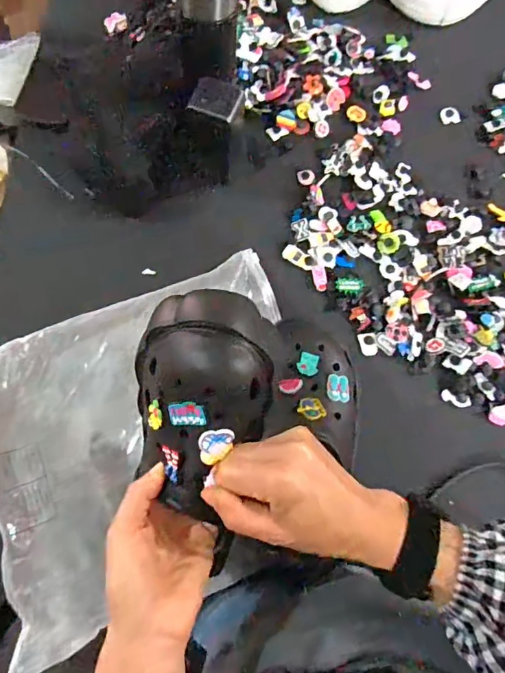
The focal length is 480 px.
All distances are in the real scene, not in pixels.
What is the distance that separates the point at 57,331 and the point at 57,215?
161 mm

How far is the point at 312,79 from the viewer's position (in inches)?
24.63

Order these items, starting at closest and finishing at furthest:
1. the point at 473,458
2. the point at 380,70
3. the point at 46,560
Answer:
the point at 46,560
the point at 473,458
the point at 380,70

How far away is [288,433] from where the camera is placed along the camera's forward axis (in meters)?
0.338

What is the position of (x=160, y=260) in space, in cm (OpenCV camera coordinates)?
(-11.4, -9.4, 57.2)

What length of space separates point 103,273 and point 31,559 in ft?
1.008

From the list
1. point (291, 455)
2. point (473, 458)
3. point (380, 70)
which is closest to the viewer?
point (291, 455)

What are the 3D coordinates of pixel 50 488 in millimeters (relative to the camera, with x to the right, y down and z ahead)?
(-201, 149, 481)

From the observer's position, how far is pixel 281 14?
66.0cm

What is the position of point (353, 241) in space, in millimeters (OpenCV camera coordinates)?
(125, -120, 591)

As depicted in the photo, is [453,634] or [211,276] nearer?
[453,634]

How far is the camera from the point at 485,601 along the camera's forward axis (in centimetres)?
31.9

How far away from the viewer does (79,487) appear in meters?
0.493

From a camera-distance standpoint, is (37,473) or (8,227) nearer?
(37,473)

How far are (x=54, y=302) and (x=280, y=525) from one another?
1.227 ft

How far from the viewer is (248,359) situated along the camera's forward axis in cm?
33.3

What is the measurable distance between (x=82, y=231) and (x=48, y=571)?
14.52 inches

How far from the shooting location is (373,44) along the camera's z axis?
26.05 inches

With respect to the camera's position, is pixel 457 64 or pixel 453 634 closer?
pixel 453 634

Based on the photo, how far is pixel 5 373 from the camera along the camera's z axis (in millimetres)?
493

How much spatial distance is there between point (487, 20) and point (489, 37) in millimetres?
31

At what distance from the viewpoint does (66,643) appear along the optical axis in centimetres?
47.0

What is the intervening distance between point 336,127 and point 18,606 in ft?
2.127
